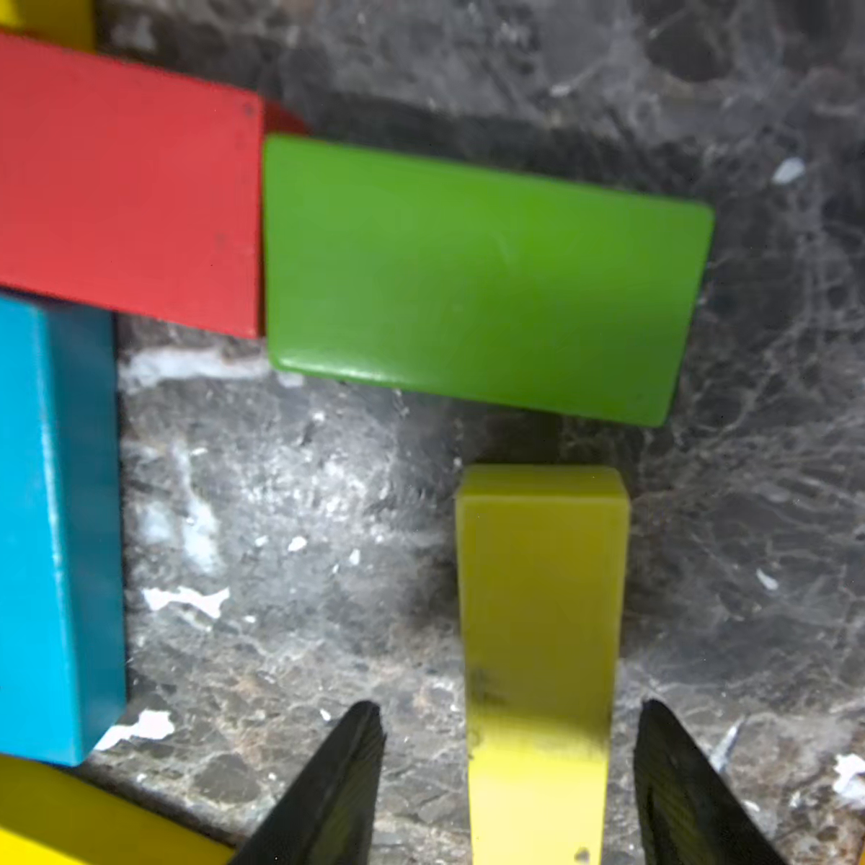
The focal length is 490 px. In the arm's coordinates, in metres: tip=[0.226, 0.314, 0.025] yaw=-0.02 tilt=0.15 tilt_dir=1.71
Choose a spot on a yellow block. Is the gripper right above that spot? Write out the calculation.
Yellow block: pixel (527, 716)
Going straight down, the gripper lands at: (506, 715)
Error right in the picture ≈ 0.004 m
Error up in the picture ≈ 0.006 m
Picture right, in the arm's axes = (cos(yaw), sin(yaw)) = (cos(-0.02), sin(-0.02)) = (1.000, -0.020)
Picture up, in the arm's axes = (-sin(yaw), cos(yaw)) = (0.020, 1.000)
Move = error right * picture right + error up * picture up = 0.004 * (1.000, -0.020) + 0.006 * (0.020, 1.000) = (0.004, 0.006) m
Target = tip + move = (0.226, 0.314) + (0.004, 0.006) = (0.230, 0.320) m
Distance to move = sqrt(0.004^2 + 0.006^2) = 0.007 m
Lined up (within 0.02 m)? 0.007 < 0.02, so yes
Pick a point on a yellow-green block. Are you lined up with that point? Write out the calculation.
Yellow-green block: pixel (56, 31)
Going straight down, the gripper lands at: (506, 715)
Error right in the picture ≈ -0.062 m
Error up in the picture ≈ 0.106 m
Picture right, in the arm's axes = (cos(yaw), sin(yaw)) = (cos(-0.02), sin(-0.02)) = (1.000, -0.020)
Picture up, in the arm's axes = (-sin(yaw), cos(yaw)) = (0.020, 1.000)
Move = error right * picture right + error up * picture up = -0.062 * (1.000, -0.020) + 0.106 * (0.020, 1.000) = (-0.060, 0.107) m
Target = tip + move = (0.226, 0.314) + (-0.060, 0.107) = (0.166, 0.421) m
Distance to move = sqrt((-0.060)^2 + 0.107^2) = 0.123 m
Lined up (within 0.02 m)? 0.123 >= 0.02, so no
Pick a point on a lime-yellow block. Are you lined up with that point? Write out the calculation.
Lime-yellow block: pixel (8, 812)
Going straight down, the gripper lands at: (506, 715)
Error right in the picture ≈ -0.116 m
Error up in the picture ≈ -0.034 m
Picture right, in the arm's axes = (cos(yaw), sin(yaw)) = (cos(-0.02), sin(-0.02)) = (1.000, -0.020)
Picture up, in the arm's axes = (-sin(yaw), cos(yaw)) = (0.020, 1.000)
Move = error right * picture right + error up * picture up = -0.116 * (1.000, -0.020) + (-0.034) * (0.020, 1.000) = (-0.117, -0.032) m
Target = tip + move = (0.226, 0.314) + (-0.117, -0.032) = (0.109, 0.282) m
Distance to move = sqrt((-0.117)^2 + (-0.032)^2) = 0.121 m
Lined up (within 0.02 m)? 0.121 >= 0.02, so no
